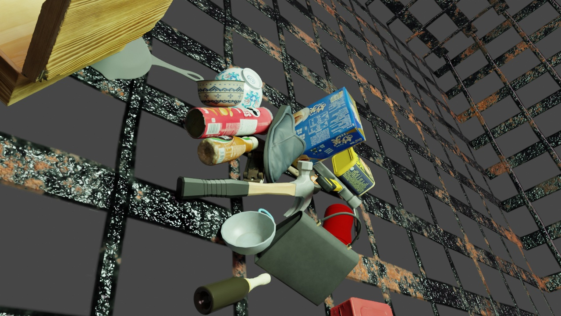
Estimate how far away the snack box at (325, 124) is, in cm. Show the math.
Edge pixels: (296, 159), (362, 127)
Actual size across the line of sight ~ 20.0 cm
Apparent size = sqrt((362 - 296)**2 + (159 - 127)**2) = 73 px
Focal length ~ 400 px
Distance from the camera = focal length * actual size / apparent size = 400 * 20.0 / 73 = 109.6 cm
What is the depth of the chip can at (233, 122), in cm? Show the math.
Edge pixels: (184, 122), (271, 122)
Actual size across the line of sight ~ 20.4 cm
Apparent size = 271 - 184 = 87 px
Distance from the camera = focal length * actual size / apparent size = 400 * 20.4 / 87 = 93.8 cm
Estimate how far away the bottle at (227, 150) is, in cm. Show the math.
Edge pixels: (197, 152), (258, 145)
Actual size across the line of sight ~ 13.8 cm
Apparent size = sqrt((258 - 197)**2 + (152 - 145)**2) = 61 px
Distance from the camera = focal length * actual size / apparent size = 400 * 13.8 / 61 = 90.5 cm
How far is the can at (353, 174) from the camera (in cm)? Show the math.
Edge pixels: (337, 153), (368, 190)
Actual size across the line of sight ~ 14.7 cm
Apparent size = sqrt((368 - 337)**2 + (190 - 153)**2) = 48 px
Distance from the camera = focal length * actual size / apparent size = 400 * 14.7 / 48 = 122.5 cm
